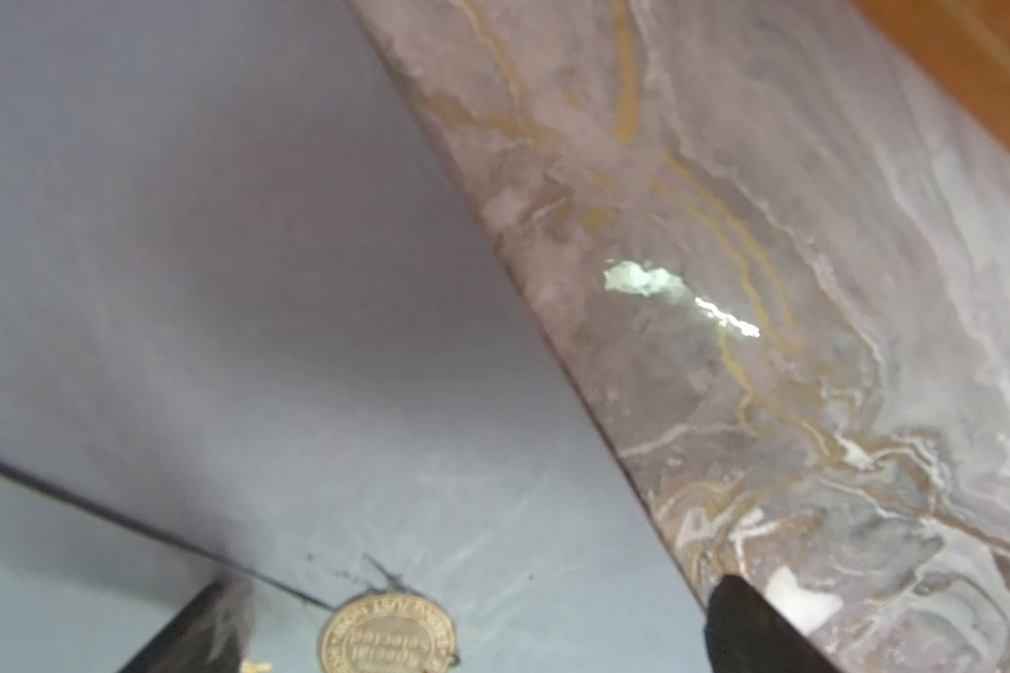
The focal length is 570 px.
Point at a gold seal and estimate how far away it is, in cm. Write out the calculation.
Pixel: (388, 648)
Endpoints: (318, 646), (456, 646)
Apparent size = 456 − 318 = 138 px
Actual size ≈ 2.6 cm
Distance from the camera = focal length × actual size ÷ apparent size = 570 × 2.6 ÷ 138 = 10.7 cm
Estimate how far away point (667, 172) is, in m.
0.082
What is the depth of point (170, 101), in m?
0.070
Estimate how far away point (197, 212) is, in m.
0.075
